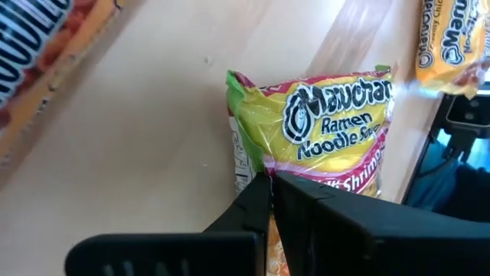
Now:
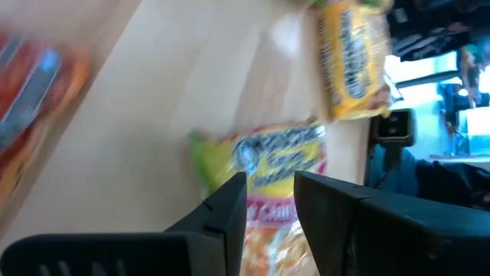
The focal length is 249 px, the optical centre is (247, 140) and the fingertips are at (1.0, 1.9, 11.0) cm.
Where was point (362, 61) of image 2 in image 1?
[473, 20]
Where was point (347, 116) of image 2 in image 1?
[429, 85]
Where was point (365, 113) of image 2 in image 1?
[447, 87]
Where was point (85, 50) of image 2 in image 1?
out of view
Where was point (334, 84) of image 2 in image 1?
[431, 41]
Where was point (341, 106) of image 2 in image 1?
[429, 70]
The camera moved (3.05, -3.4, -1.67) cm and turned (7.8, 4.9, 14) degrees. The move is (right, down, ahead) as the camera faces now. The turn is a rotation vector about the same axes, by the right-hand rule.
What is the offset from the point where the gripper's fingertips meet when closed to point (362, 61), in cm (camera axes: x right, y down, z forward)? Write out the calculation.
Same point in image 1: (473, 20)
Lens distortion: small
Without the rotation = (473, 20) rotated by (-7.8, -4.9, -14) degrees = (398, 24)
Disparity in y = 24 - 61 = -37 px
Pixels from centre = 24 - 140 = -116 px
Depth = (focal length * move down - pixels from centre * move ahead) / disparity = (249 * (-3.4) - (-116) * (-1.67)) / (-37) = (-846.6 - 193.72) / (-37) = -1040.32 / (-37) = 28.1 cm
Right of the camera = (x - centre x) * depth / focal length = (362 - 247) * 28.1 / 249 = 13.0 cm
Down from the camera = (y - centre y) * depth / focal length = (61 - 140) * 28.1 / 249 = -8.9 cm
From the fingertips = (right, down, depth) - fingertips = (13.0, -8.9, 28.1) - (1.0, 1.9, 11.0) = (12.0, -10.8, 17.1) cm
Would closing now pinch that exact spot? no
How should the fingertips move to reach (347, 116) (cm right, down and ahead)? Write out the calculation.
Same point in image 1: (429, 85)
Lens distortion: small
Without the rotation = (429, 85) rotated by (-7.8, -4.9, -14) degrees = (381, 85)
Disparity in x = 381 - 347 = 34 px
Pixels from centre = 381 - 247 = 134 px
Depth = (focal length * move right - pixels from centre * move ahead) / disparity = (249 * 3.05 - 134 * (-1.67)) / 34 = (759.45 - (-223.78)) / 34 = 983.23 / 34 = 28.9 cm
Right of the camera ≈ 11.8 cm
Down from the camera ≈ -2.8 cm
From the fingertips = (right, down, depth) - fingertips = (11.8, -2.8, 28.9) - (1.0, 1.9, 11.0) = (10.8, -4.7, 17.9) cm
Would closing now pinch that exact spot? no
